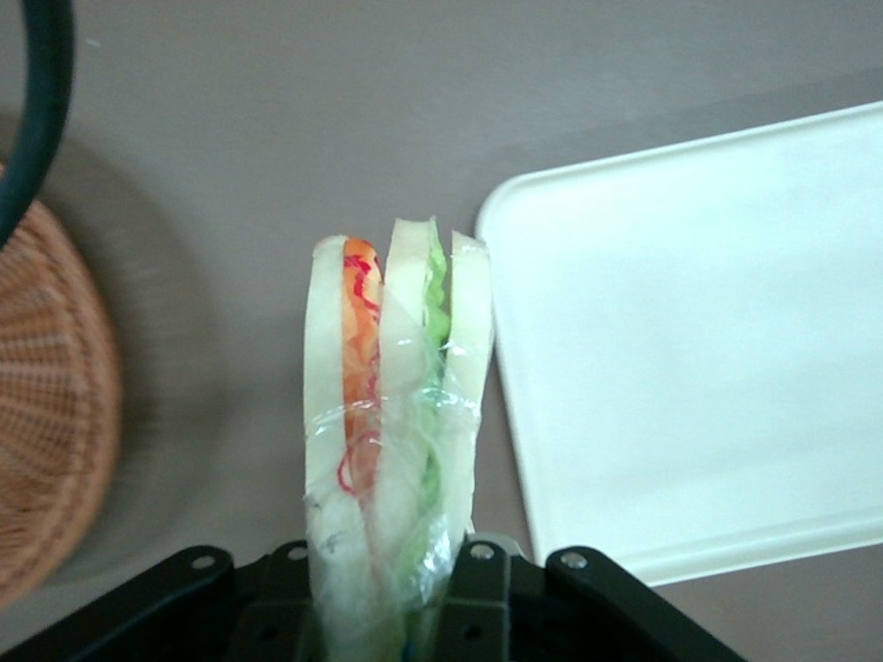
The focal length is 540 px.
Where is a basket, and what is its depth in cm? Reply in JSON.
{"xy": [57, 448], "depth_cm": 31.5}
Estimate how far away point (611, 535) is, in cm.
34.2
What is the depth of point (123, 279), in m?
0.314
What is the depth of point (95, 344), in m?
0.262
